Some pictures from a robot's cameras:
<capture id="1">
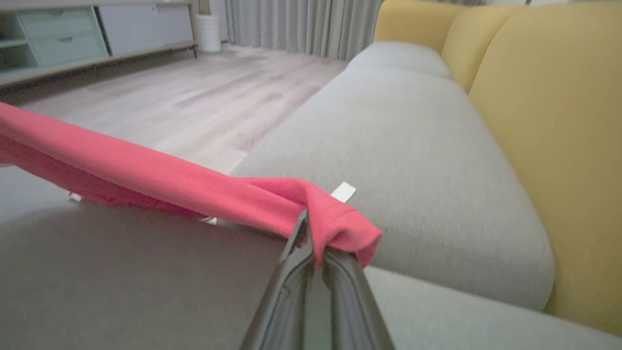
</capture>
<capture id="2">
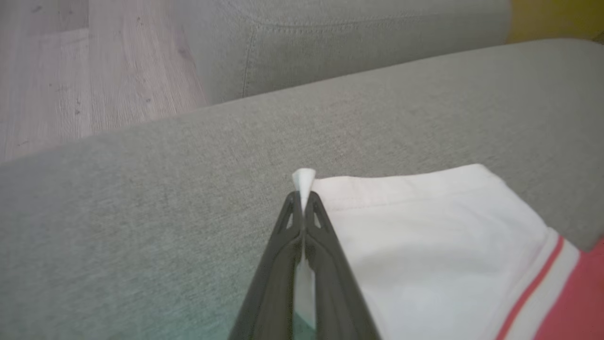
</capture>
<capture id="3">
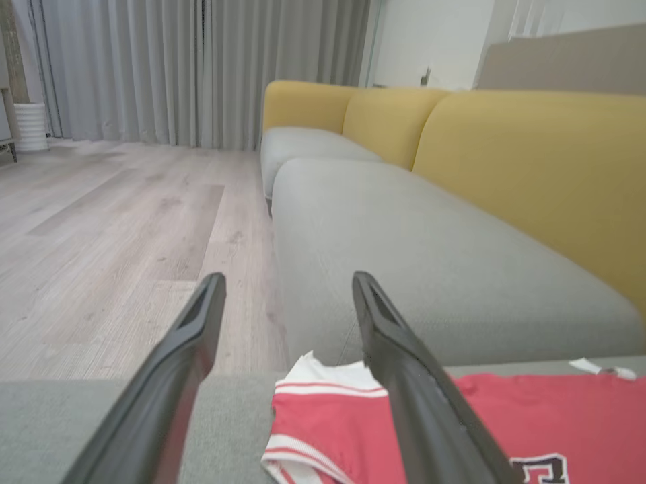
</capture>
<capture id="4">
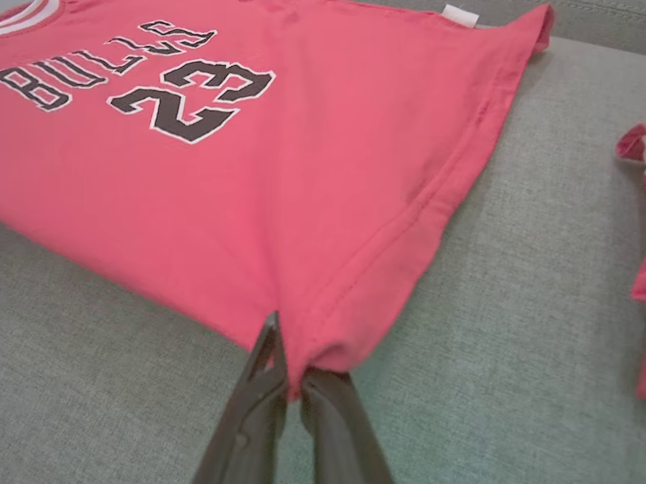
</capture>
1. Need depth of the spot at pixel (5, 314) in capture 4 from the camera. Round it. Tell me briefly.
Looks like 0.2 metres.
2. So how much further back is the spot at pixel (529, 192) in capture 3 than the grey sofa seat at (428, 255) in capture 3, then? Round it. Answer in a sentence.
The spot at pixel (529, 192) in capture 3 is farther by 0.3 metres.
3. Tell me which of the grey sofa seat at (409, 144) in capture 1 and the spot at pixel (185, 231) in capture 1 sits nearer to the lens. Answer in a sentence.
The spot at pixel (185, 231) in capture 1 sits closer.
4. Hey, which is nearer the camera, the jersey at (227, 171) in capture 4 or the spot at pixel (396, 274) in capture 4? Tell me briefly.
The spot at pixel (396, 274) in capture 4, it seems.
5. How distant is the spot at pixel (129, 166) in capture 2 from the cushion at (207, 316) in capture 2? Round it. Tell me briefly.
0.1 metres or so.
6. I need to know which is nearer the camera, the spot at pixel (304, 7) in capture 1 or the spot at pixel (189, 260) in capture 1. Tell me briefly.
Should be the spot at pixel (189, 260) in capture 1.
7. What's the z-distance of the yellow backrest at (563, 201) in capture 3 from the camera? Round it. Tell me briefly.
About 0.8 metres.
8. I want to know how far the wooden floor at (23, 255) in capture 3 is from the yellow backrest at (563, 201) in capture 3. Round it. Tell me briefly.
Around 1.6 metres.
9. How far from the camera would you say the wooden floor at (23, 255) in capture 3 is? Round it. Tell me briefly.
About 1.0 metres.
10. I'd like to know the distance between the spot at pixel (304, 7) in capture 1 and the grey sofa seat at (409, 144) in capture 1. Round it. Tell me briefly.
Roughly 3.3 metres.
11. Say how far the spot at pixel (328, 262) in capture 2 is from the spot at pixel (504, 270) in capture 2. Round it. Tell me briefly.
0.1 metres or so.
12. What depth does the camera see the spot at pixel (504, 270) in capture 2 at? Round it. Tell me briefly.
About 0.1 metres.
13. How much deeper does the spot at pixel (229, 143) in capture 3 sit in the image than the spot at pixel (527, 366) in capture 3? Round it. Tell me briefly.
Around 2.9 metres, I think.
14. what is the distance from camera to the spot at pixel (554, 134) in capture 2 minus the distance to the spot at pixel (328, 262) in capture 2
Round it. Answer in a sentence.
It's 0.1 metres farther away.
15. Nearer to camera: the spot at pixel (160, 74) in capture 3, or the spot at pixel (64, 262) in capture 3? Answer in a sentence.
The closer one is the spot at pixel (64, 262) in capture 3.
